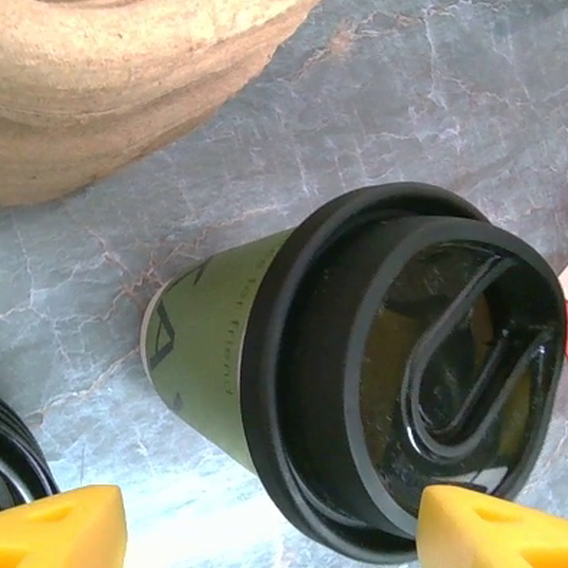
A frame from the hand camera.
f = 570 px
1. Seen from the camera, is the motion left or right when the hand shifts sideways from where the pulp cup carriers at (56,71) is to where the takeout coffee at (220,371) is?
right
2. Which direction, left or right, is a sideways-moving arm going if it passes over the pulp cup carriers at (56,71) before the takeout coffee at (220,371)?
right
